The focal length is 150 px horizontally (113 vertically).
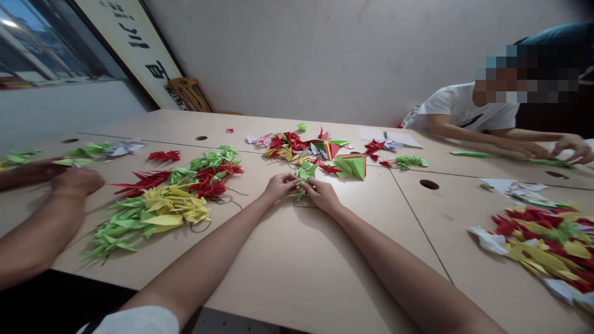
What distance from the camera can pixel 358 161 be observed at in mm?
502

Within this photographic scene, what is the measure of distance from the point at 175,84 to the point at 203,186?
2104 millimetres

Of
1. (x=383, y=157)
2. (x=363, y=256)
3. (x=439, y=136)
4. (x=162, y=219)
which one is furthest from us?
(x=439, y=136)

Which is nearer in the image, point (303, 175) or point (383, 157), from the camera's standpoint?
point (303, 175)

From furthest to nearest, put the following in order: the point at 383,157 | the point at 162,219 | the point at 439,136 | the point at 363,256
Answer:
1. the point at 439,136
2. the point at 383,157
3. the point at 162,219
4. the point at 363,256

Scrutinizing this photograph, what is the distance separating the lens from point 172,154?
1.811 feet

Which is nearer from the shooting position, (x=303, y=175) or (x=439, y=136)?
(x=303, y=175)

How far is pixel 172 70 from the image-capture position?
1592 mm

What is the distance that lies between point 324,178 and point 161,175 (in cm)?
52.2

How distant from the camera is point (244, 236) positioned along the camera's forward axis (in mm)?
297

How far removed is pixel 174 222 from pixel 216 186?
0.436 ft

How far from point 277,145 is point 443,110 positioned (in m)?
0.943

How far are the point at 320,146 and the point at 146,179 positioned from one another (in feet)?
1.981

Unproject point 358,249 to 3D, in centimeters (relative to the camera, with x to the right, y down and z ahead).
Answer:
(13.1, 21.4, 28.9)

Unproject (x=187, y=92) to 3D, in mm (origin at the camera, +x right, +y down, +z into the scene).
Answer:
(-1304, -1240, 1824)

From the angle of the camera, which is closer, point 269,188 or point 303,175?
point 269,188

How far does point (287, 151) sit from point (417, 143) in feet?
2.329

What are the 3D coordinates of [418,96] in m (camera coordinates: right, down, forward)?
(1.448, -1.082, 1.670)

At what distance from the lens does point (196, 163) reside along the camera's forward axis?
454 mm

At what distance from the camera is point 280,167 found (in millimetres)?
532

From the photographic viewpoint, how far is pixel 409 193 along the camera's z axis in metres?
0.451

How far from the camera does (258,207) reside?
33.3 cm

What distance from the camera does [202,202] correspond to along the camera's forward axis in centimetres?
37.1
